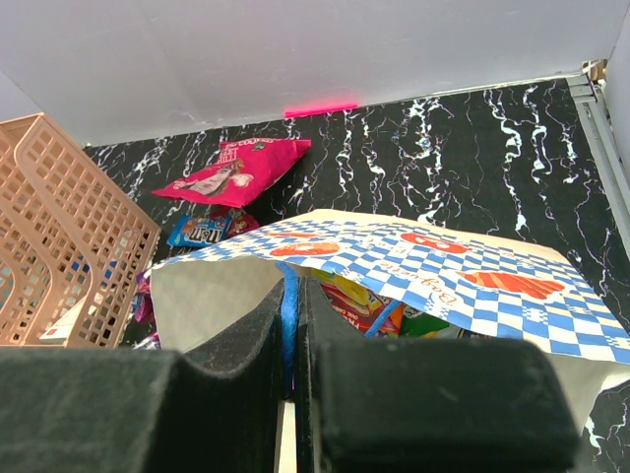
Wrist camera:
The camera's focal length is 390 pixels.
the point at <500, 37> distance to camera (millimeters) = 648
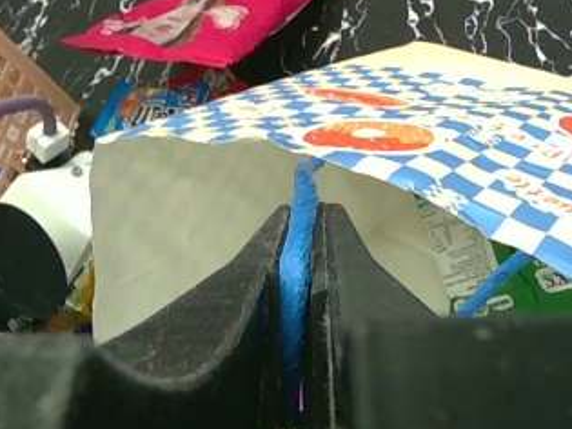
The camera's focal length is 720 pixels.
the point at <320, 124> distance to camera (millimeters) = 273
